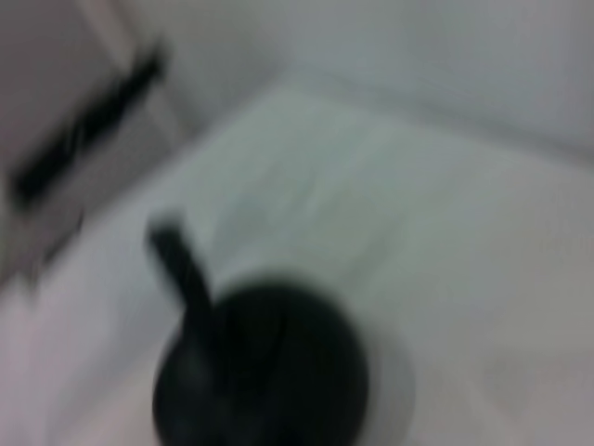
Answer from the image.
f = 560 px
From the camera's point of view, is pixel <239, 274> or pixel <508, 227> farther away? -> Pixel <239, 274>
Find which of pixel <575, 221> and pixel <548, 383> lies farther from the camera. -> Pixel <575, 221>
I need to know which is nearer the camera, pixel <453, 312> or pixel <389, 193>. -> Pixel <453, 312>
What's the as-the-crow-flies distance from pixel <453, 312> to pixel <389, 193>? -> 14.3 cm
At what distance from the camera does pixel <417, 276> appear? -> 39.0 cm
